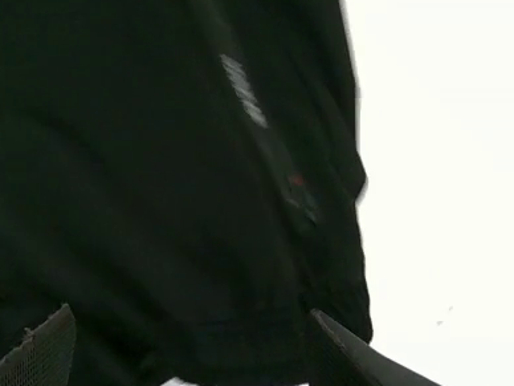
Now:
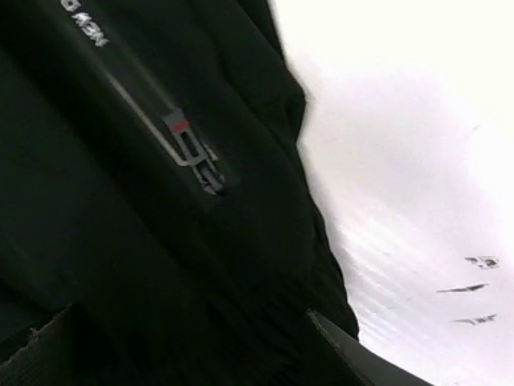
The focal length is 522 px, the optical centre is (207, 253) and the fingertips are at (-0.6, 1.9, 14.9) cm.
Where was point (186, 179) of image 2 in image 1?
[294, 213]
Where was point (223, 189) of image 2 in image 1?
[316, 223]
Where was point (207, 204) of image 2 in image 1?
[302, 229]
